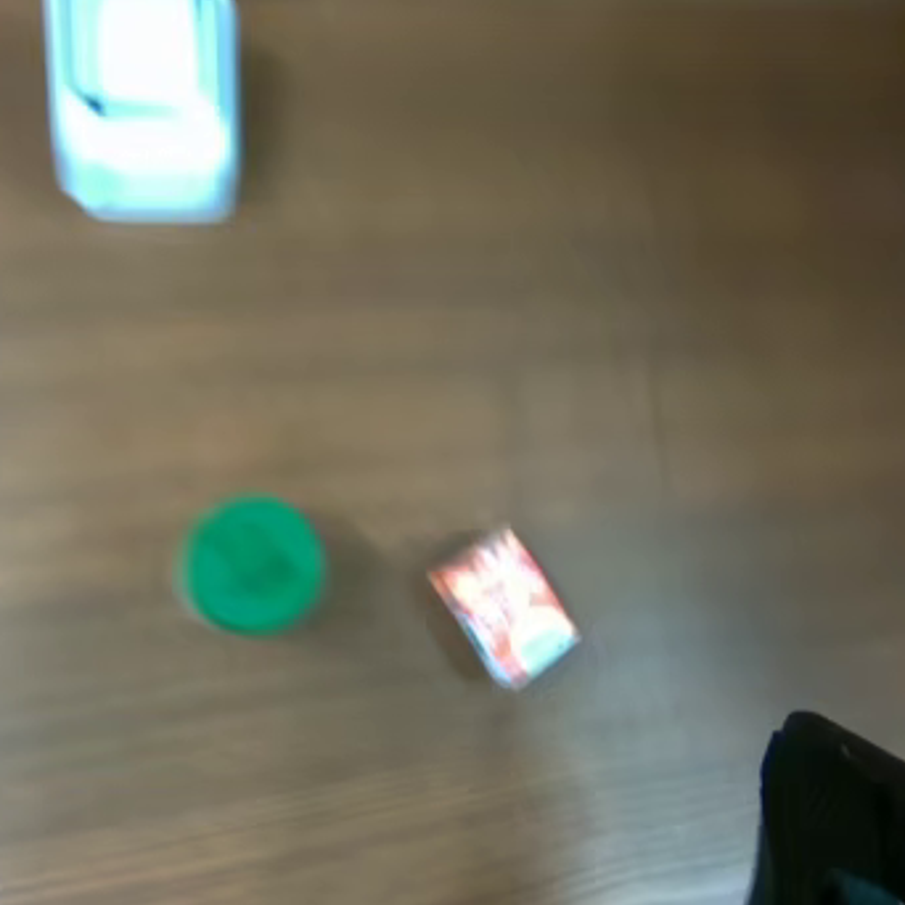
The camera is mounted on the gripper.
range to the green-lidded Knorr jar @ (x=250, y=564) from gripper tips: 319 mm
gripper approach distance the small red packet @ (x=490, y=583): 337 mm
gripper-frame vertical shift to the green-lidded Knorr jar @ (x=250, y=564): down by 155 mm
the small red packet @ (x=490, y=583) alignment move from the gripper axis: right by 83 mm, down by 208 mm
